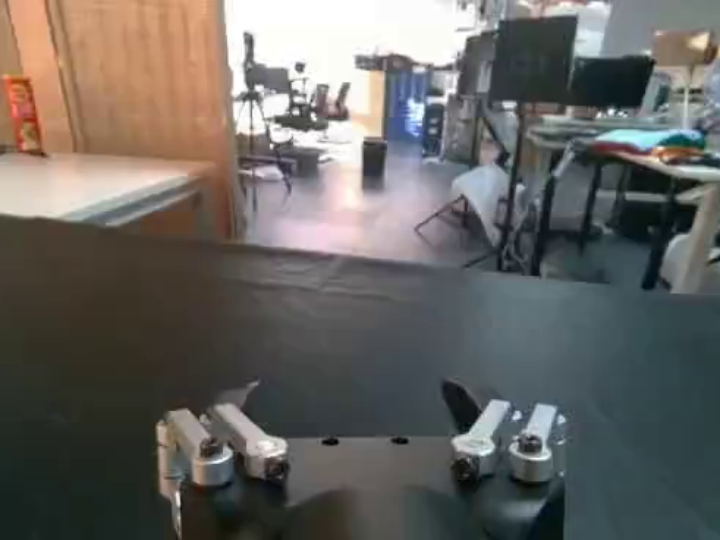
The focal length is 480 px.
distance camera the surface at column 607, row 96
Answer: 13.1 ft
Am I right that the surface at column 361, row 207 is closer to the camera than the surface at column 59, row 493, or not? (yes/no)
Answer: No
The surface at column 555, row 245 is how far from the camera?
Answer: 11.4 ft
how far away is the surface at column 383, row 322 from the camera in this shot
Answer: 1.5 ft
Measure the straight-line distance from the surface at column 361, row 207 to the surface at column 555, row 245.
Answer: 5.4 ft
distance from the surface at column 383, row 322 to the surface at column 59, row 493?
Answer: 1.0 ft
